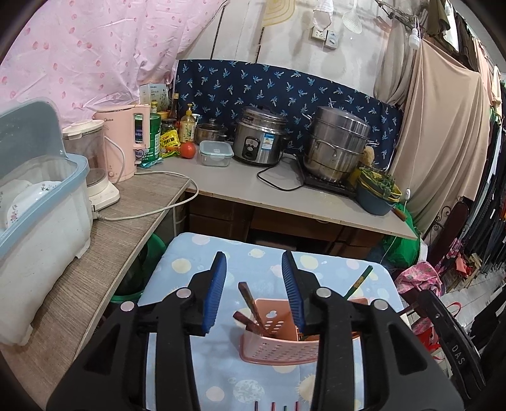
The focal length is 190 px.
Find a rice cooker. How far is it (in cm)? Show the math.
Position in the image: (259, 141)
Edge pixels: (235, 130), (284, 146)
Apparent size = √((284 - 235)² + (146 - 130)²) = 52 px
Real size ≈ 25.0 cm
Distance = focal length × real size / apparent size = 190 × 25.0 / 52 = 91.3 cm
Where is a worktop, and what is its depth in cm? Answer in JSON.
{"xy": [269, 190], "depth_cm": 75.6}
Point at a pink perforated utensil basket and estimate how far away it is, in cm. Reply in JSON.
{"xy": [278, 346], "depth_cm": 20.6}
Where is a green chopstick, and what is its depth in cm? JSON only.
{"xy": [359, 281], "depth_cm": 23.8}
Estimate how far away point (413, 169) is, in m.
0.936
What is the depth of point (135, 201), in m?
0.478
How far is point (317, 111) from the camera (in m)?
0.772
